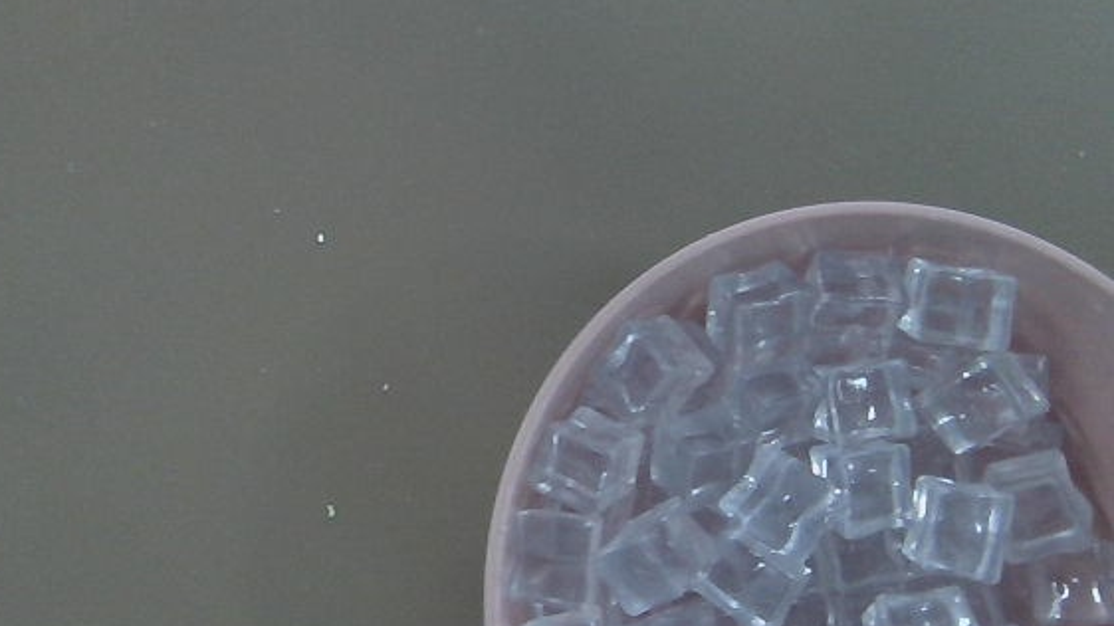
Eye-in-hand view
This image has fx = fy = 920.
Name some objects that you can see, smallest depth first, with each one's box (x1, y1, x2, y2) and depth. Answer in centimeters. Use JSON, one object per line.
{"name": "clear plastic cube", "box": [509, 509, 601, 612], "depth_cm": 24.1}
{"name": "clear plastic cube", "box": [898, 258, 1017, 351], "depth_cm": 24.4}
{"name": "clear plastic cube", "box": [583, 315, 718, 420], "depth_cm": 24.6}
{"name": "clear plastic cube", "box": [531, 408, 644, 513], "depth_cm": 24.6}
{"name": "clear plastic cube", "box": [902, 475, 1015, 582], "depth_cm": 25.0}
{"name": "clear plastic cube", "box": [916, 353, 1049, 454], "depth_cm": 25.1}
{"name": "clear plastic cube", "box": [595, 497, 718, 616], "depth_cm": 25.1}
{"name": "clear plastic cube", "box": [983, 450, 1092, 563], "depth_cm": 25.5}
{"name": "clear plastic cube", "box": [811, 442, 912, 539], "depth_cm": 25.5}
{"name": "clear plastic cube", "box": [718, 444, 840, 574], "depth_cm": 25.5}
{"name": "clear plastic cube", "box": [817, 359, 918, 442], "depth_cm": 25.9}
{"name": "clear plastic cube", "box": [706, 261, 813, 365], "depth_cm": 25.9}

